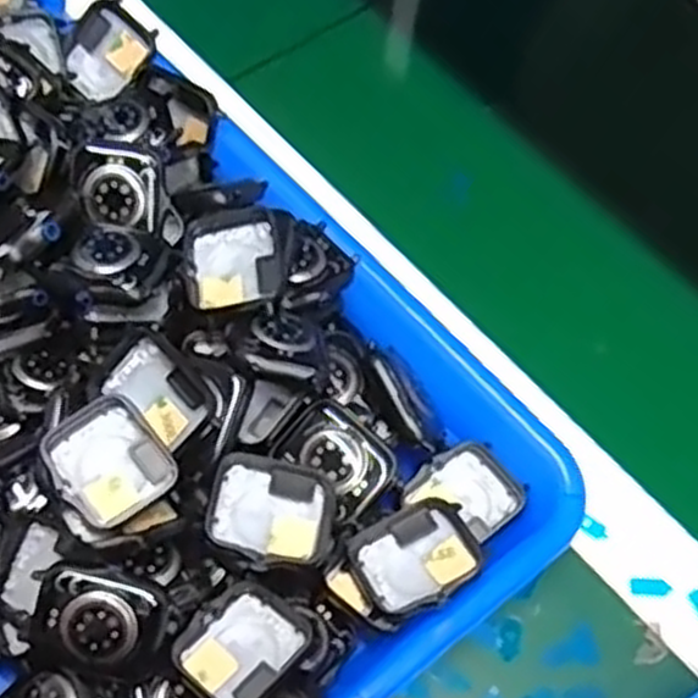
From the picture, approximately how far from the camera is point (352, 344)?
37.2cm

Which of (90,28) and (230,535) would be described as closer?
(230,535)

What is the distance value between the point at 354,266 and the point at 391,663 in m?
0.16

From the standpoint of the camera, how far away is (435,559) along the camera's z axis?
1.094ft

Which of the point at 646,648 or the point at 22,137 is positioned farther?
the point at 22,137

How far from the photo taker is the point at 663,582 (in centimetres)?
36.4

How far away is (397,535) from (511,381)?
11.4cm

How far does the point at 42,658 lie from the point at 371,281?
0.20 meters

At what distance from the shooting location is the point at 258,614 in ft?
1.04

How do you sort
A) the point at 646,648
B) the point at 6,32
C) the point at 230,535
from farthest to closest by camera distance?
the point at 6,32 → the point at 646,648 → the point at 230,535

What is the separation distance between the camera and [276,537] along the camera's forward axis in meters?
0.32

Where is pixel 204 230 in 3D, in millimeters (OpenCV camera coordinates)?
(-57, -45, 368)

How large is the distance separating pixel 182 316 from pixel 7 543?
0.353ft

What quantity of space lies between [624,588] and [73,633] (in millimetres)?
212

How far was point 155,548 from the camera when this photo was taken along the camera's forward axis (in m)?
0.31

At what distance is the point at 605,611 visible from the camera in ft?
1.17

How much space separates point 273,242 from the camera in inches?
14.29

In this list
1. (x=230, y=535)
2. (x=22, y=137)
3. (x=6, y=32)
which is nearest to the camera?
(x=230, y=535)

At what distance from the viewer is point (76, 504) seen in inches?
12.14

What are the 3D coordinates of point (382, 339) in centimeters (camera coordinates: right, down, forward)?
(1.3, -0.2, 38.9)

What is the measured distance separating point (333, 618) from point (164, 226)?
170 mm

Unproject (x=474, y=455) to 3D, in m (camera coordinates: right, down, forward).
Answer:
(0.050, 0.044, 0.372)
